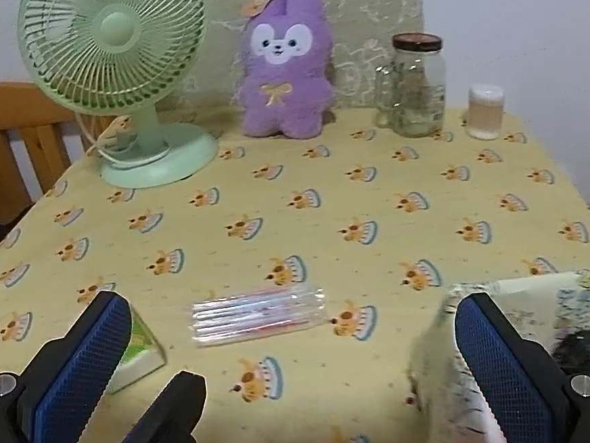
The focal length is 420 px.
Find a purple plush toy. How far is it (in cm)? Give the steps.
Location: (285, 91)
Opposite edges: (245, 64), (326, 64)
Size in pixels = 326 - 245 = 81 px
Real size ≈ 12.0 cm
Depth = focal length × real size / size in pixels = 420 × 12.0 / 81 = 62.2 cm
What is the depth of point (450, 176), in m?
0.49
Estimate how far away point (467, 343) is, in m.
0.10
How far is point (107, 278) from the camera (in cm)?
37.3
